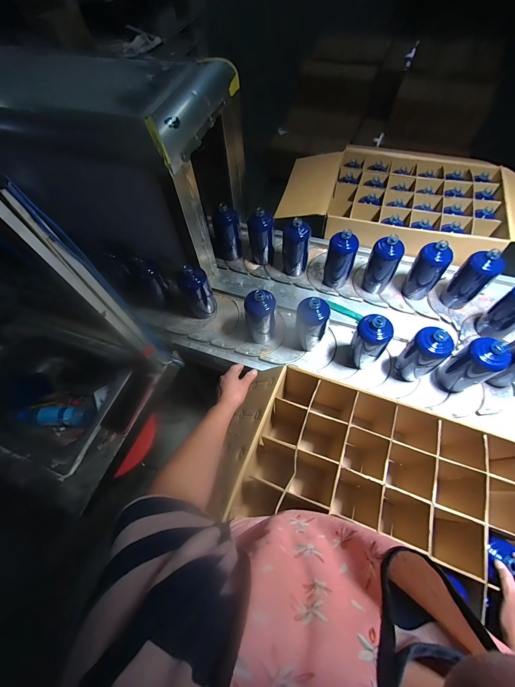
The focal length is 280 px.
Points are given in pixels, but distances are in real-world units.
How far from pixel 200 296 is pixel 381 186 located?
0.746 metres

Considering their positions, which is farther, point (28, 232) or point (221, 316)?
point (221, 316)

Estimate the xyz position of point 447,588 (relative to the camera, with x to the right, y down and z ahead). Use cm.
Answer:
(13.4, 17.2, 19.8)

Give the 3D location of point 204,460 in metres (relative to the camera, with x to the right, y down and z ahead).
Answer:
(-0.081, 0.180, 0.434)

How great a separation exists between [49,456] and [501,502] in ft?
3.407

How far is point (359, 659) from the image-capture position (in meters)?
0.148

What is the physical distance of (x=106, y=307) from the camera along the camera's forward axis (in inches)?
21.77

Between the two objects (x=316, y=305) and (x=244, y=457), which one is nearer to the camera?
(x=244, y=457)

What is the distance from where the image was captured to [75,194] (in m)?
0.747

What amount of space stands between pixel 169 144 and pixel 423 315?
0.790 metres

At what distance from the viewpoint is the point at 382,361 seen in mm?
777

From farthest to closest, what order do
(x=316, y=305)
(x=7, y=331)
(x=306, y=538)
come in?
(x=7, y=331) > (x=316, y=305) > (x=306, y=538)

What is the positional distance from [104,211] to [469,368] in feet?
3.405

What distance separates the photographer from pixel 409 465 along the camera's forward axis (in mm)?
716

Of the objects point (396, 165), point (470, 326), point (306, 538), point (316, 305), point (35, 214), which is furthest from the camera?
point (396, 165)

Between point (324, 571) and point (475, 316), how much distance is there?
868mm

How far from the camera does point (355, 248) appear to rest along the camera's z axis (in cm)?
78.5

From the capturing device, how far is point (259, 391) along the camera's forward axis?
2.311 feet

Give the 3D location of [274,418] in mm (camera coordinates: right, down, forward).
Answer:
(47, 201, 760)

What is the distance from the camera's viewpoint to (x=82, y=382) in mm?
999

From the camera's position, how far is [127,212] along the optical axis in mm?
763

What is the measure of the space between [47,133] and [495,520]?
1295 mm

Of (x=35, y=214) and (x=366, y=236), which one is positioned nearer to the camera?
(x=35, y=214)
